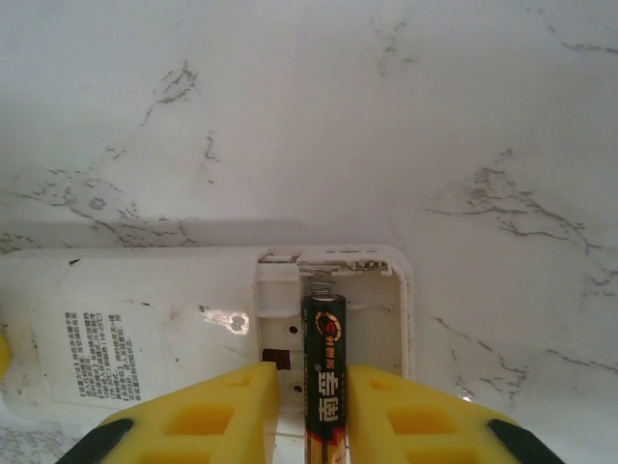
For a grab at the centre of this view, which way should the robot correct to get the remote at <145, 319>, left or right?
left
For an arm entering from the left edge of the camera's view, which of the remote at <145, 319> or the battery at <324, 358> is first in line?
the remote
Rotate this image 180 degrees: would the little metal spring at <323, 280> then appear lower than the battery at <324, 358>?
yes
